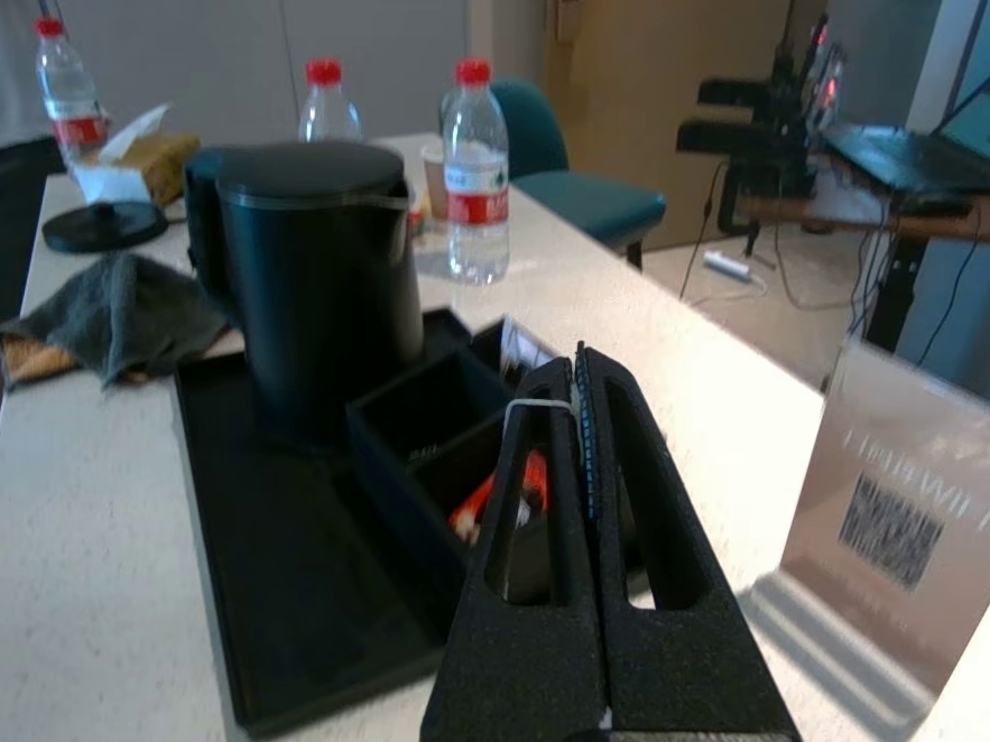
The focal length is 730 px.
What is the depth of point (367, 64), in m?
2.21
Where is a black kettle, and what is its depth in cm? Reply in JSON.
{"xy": [296, 205], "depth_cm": 43.3}
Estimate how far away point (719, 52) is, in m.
2.72
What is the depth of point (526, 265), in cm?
79.7
